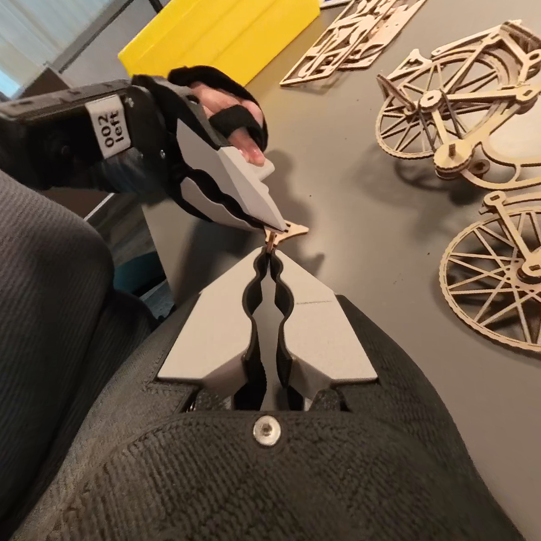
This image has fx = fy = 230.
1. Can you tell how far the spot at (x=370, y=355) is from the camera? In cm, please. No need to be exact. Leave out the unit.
7
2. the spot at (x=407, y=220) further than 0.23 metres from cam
no
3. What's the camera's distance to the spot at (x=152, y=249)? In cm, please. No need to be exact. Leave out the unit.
154
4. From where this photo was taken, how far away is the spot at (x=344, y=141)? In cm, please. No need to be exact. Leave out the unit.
21
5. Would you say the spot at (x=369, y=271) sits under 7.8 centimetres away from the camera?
no
